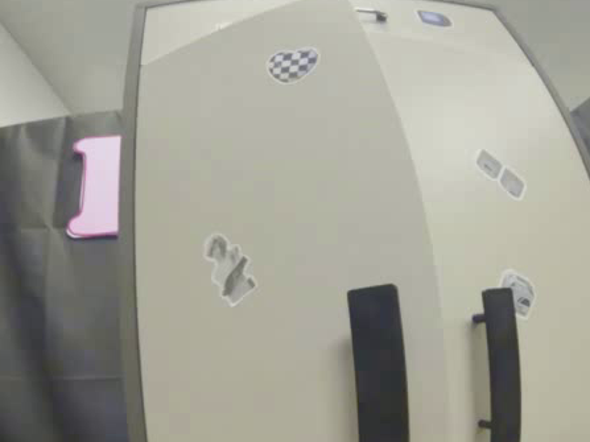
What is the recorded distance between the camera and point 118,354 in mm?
808

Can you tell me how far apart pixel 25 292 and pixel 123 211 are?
647mm

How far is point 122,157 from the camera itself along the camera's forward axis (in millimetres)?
427

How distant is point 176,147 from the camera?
1.337 ft

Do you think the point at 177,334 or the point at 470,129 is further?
the point at 470,129

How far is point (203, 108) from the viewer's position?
412 millimetres

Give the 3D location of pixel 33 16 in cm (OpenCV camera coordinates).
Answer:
(-136.9, -144.2, 182.0)

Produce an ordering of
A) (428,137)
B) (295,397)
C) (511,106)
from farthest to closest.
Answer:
(511,106), (428,137), (295,397)

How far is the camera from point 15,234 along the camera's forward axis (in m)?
0.897

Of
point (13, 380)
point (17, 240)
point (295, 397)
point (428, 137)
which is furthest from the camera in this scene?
point (17, 240)

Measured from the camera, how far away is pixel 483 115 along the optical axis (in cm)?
43.4

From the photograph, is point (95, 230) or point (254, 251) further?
point (95, 230)

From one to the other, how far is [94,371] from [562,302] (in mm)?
867

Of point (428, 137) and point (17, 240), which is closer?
point (428, 137)

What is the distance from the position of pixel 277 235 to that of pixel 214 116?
158mm

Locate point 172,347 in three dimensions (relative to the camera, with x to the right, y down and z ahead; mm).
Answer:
(-106, 123, 337)

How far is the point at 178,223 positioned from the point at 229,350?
14.0 centimetres

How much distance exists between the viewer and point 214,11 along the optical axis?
20.53 inches

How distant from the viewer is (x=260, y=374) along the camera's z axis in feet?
1.023

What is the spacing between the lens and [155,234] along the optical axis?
0.380 metres

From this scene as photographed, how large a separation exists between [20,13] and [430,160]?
2.488 meters

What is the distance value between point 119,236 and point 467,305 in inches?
13.17

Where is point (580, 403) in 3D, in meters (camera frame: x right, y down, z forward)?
(0.304, 0.184, 0.323)
